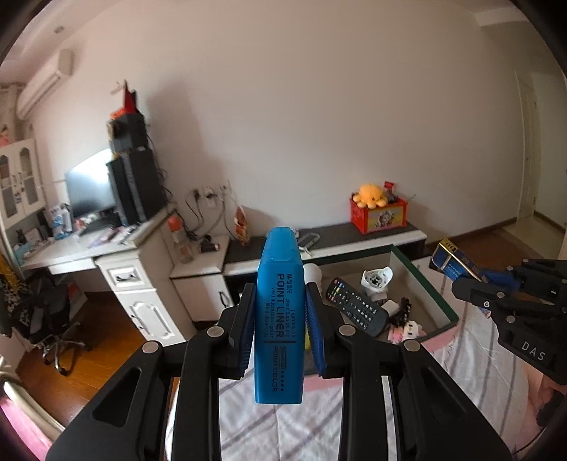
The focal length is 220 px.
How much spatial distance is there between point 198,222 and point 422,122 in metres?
1.70

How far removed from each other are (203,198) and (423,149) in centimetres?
154.6

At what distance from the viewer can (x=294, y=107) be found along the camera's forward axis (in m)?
1.10

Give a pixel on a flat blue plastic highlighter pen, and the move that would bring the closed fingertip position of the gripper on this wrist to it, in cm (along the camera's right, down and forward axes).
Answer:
(280, 312), offset (0.1, 0.2, -3.2)

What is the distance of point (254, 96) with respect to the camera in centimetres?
106.1

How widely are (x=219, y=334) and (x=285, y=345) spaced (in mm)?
32

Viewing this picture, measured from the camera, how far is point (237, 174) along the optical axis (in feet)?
4.05

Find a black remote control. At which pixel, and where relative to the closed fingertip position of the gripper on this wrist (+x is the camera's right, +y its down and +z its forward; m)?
(356, 307), offset (0.119, 0.078, 0.173)

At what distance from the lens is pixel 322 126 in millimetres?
1157

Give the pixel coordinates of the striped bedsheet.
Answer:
(312, 426)

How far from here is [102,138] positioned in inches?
40.50

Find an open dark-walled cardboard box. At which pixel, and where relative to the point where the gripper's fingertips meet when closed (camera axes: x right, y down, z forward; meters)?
[424, 280], offset (0.246, 0.045, 0.173)

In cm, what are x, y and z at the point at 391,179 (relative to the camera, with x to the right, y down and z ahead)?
(77.3, -36.3, 131.5)

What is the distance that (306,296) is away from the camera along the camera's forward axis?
10.7 cm

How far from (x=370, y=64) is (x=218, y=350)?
1589 millimetres

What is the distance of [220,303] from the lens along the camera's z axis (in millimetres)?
1136

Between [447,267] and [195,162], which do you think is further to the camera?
[195,162]

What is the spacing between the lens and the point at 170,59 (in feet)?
2.95

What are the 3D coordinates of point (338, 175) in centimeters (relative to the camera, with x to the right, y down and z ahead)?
(37.3, -35.5, 128.2)

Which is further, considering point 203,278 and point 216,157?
point 216,157
